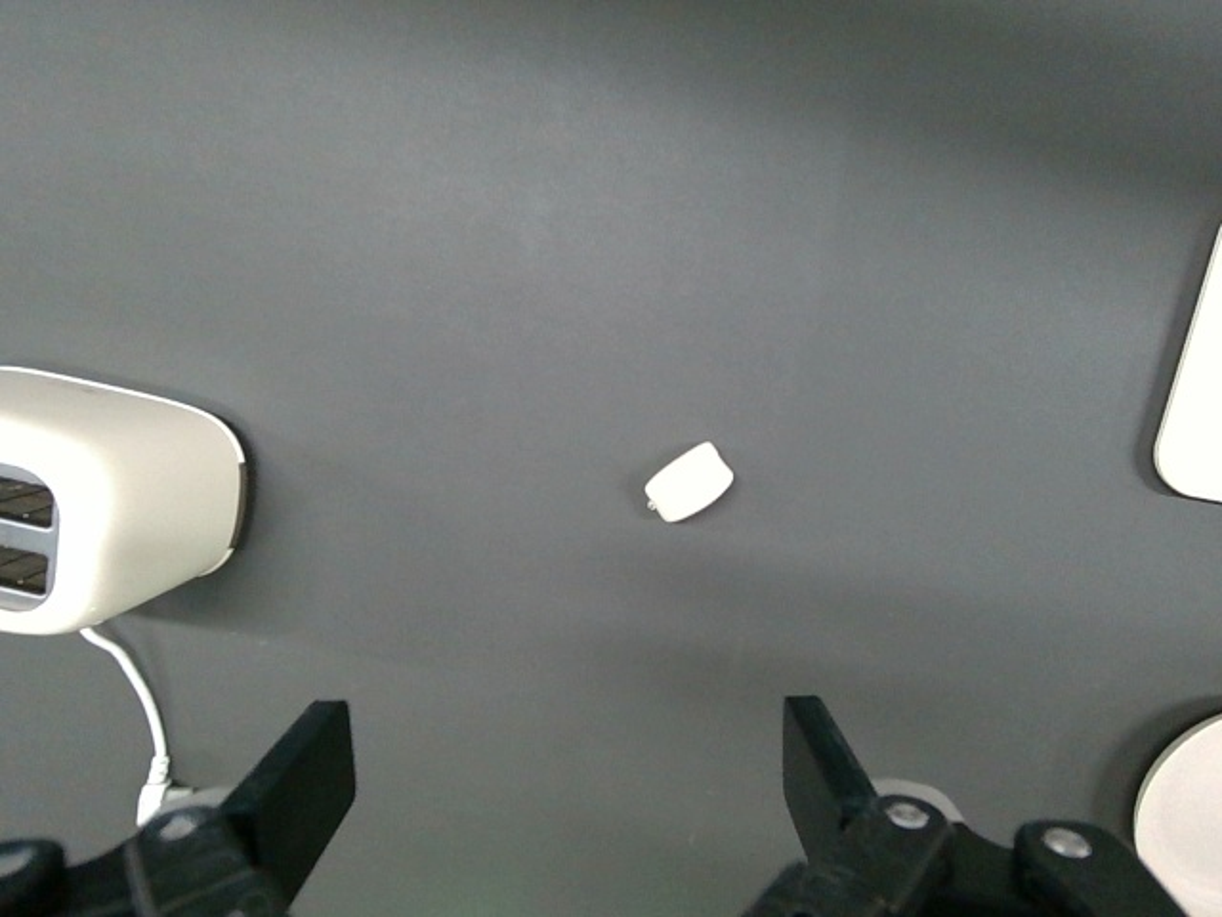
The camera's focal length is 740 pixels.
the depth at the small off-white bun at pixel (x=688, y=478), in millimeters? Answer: 555 mm
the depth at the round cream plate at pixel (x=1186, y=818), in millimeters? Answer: 591 mm
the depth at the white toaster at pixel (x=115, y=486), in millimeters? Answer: 437 mm
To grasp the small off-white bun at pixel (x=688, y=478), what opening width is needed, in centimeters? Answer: 4.3 cm
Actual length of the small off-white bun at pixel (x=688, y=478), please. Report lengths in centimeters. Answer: 6.6 cm
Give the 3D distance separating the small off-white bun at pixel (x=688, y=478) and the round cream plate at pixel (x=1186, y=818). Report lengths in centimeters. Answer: 49.0 cm
